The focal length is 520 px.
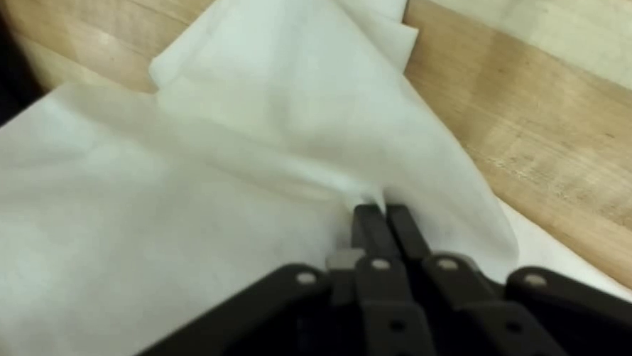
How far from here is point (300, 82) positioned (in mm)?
202

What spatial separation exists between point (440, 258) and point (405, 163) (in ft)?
0.196

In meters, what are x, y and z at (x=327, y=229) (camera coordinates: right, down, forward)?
(0.004, 0.017, 0.175)

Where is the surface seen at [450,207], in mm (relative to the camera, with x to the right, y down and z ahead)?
(45, 10, 178)

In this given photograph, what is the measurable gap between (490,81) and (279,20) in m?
0.087

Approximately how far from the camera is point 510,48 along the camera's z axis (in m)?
0.201

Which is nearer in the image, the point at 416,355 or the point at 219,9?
the point at 416,355

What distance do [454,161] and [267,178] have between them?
66 mm

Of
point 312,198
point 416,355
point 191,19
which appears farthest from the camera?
point 191,19

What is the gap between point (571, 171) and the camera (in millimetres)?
220

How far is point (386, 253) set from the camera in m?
0.135

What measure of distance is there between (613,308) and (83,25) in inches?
10.02

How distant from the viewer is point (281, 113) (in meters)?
0.205

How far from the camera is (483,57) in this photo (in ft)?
0.676

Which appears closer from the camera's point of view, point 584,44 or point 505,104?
point 584,44

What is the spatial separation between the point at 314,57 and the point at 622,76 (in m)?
0.112

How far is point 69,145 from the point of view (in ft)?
0.653

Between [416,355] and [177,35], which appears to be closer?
[416,355]

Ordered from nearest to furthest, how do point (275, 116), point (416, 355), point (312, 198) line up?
point (416, 355)
point (312, 198)
point (275, 116)

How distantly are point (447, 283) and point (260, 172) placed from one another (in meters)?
0.092

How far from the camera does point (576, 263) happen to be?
0.239 meters

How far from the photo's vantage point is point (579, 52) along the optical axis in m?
0.194

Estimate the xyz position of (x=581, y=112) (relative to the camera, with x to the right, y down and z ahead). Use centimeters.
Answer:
(10.2, -2.5, 20.6)
